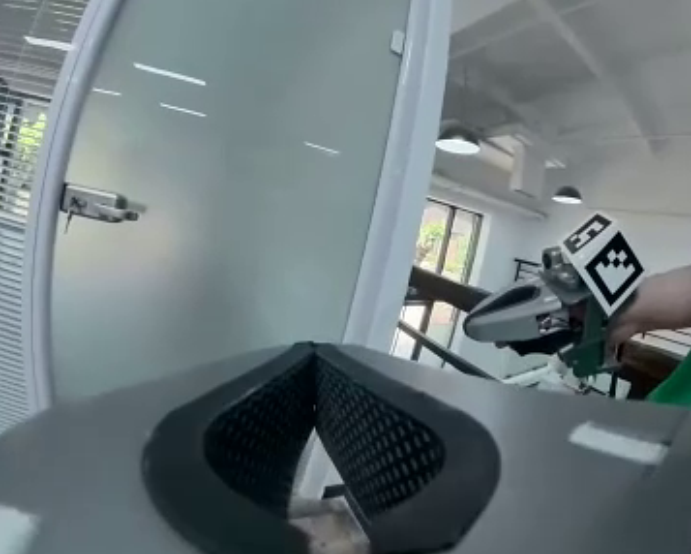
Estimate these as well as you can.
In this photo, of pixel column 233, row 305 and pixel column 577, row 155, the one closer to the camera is pixel column 233, row 305.
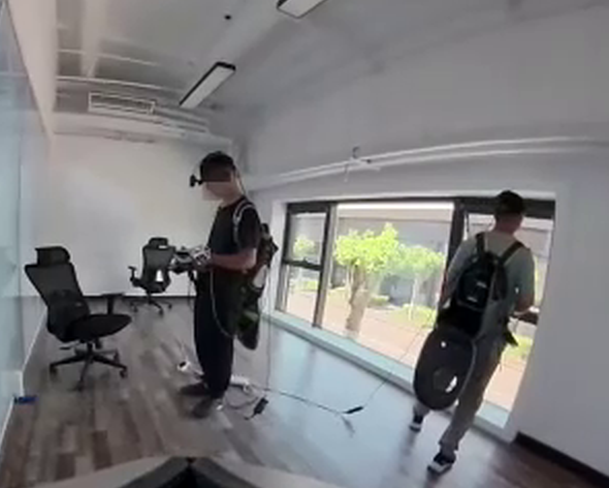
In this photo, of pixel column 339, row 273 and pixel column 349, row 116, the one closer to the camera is pixel column 349, row 116.
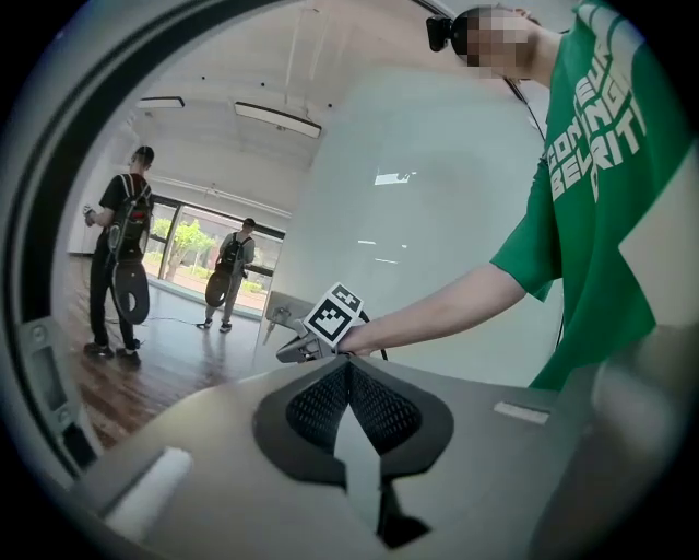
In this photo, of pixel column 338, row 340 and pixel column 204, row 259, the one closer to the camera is pixel column 338, row 340.
